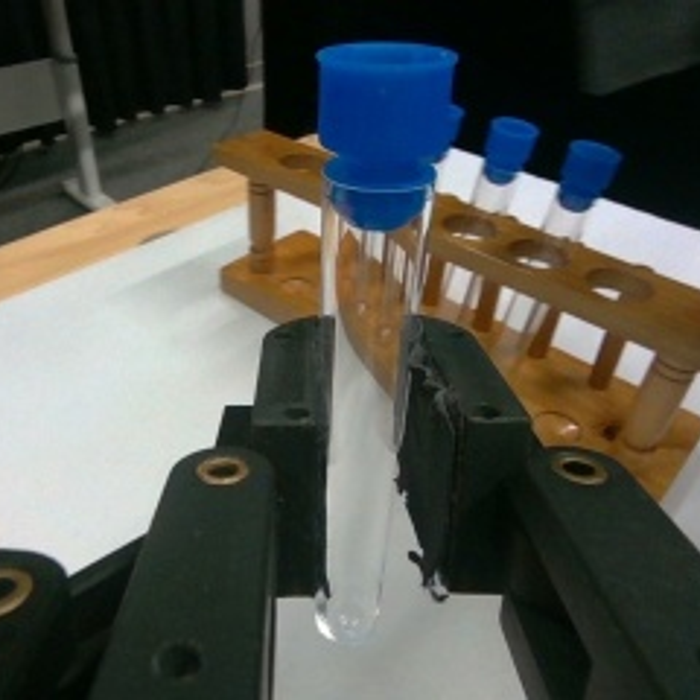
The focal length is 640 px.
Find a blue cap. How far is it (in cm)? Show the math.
Pixel: (593, 158)
Edge pixels: (575, 211), (597, 144)
Size in the image = sqrt((597 - 575)^2 + (211 - 144)^2) = 71 px
Actual size: about 2.2 cm
Depth = focal length * actual size / size in the image = 640 * 2.2 / 71 = 19.8 cm
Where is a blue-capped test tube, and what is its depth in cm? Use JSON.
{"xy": [386, 123], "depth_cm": 6.1}
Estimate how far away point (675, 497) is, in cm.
25.4
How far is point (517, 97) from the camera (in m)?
1.04
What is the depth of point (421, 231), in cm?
7.0
